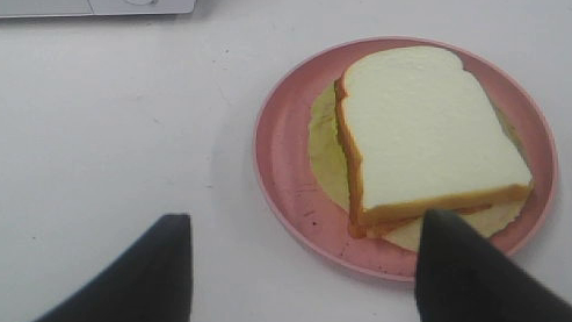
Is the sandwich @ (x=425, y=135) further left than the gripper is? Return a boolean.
false

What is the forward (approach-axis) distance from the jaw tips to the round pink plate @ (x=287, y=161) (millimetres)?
approximately 286 mm

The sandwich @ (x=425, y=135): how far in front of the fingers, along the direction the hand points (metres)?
approximately 0.245 m

